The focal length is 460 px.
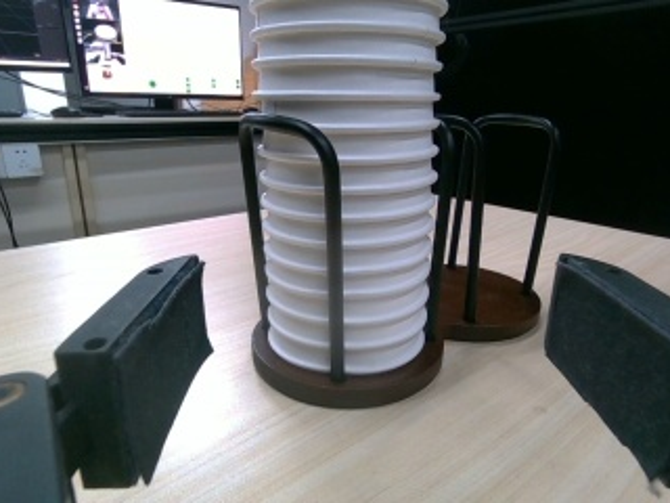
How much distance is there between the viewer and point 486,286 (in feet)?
1.10

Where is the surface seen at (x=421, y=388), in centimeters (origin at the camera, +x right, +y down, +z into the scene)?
(4.3, 6.8, 22.7)

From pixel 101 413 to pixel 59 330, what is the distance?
0.855ft

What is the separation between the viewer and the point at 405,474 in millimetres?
178

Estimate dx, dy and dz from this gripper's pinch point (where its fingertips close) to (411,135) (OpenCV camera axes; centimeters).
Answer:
(2.4, -5.7, 8.0)

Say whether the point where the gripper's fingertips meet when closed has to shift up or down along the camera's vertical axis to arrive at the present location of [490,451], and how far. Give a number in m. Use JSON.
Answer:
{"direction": "down", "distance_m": 0.077}

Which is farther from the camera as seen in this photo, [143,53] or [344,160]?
[143,53]

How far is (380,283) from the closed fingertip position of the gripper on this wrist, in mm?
96

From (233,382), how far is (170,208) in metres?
1.39

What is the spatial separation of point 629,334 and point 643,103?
81.2cm

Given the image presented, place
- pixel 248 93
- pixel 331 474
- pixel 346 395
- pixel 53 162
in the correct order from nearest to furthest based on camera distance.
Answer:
1. pixel 331 474
2. pixel 346 395
3. pixel 53 162
4. pixel 248 93

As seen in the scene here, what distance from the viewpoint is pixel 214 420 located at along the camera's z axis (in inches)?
8.14

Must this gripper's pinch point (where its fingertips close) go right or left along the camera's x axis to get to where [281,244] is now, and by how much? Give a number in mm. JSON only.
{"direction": "left", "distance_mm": 34}

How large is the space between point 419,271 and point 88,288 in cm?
26.2

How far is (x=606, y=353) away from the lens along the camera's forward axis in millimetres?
81

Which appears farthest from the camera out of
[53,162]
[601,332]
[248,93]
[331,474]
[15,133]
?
[248,93]

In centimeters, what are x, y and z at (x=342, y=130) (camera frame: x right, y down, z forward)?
(0.3, -4.8, 18.2)

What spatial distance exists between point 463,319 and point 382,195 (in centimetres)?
12.3

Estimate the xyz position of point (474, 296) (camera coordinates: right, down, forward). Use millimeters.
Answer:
(84, 27, 274)

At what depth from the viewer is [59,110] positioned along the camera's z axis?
140.7 centimetres

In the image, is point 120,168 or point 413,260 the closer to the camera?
point 413,260

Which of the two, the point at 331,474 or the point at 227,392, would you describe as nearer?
the point at 331,474

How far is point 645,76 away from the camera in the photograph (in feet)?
2.31

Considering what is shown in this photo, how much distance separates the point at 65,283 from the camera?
0.35 m

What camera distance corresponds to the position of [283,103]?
189 mm

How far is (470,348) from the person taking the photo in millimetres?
270

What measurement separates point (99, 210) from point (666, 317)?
1526 millimetres
